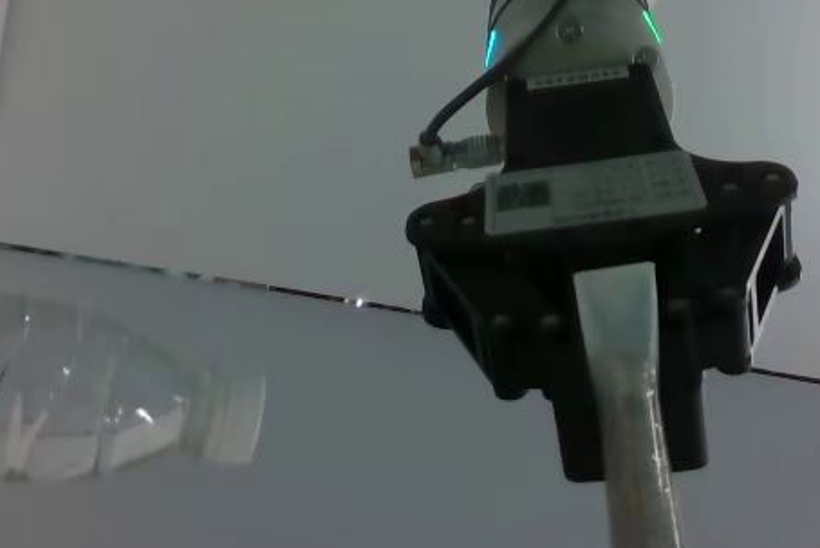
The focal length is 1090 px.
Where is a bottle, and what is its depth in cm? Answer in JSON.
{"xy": [11, 387], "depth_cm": 34.1}
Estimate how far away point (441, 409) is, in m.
0.822
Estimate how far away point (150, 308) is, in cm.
82.7
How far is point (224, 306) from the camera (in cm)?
85.7
